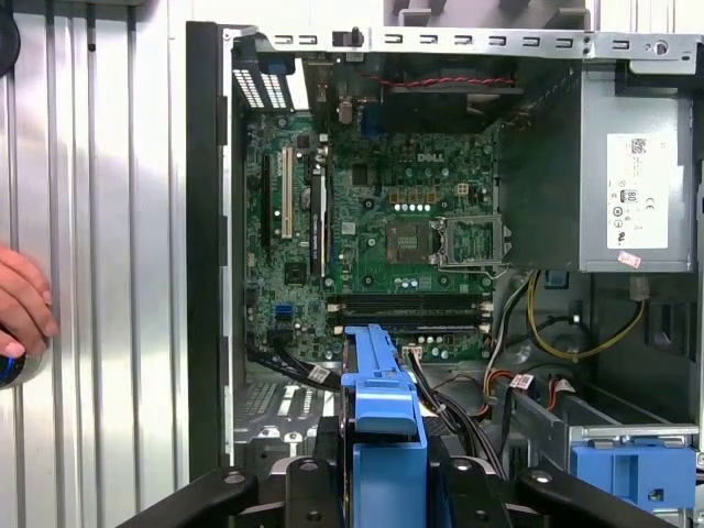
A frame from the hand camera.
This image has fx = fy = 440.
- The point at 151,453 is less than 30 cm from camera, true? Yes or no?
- no
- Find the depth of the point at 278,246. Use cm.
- 42.4 cm from the camera.
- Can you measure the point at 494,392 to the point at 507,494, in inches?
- It's about 12.8 in.
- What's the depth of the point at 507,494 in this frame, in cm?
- The point at 507,494 sits about 11.0 cm away.
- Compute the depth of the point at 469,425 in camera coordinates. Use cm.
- Maybe 37.1 cm.
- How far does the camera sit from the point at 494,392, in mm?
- Depth: 415 mm.
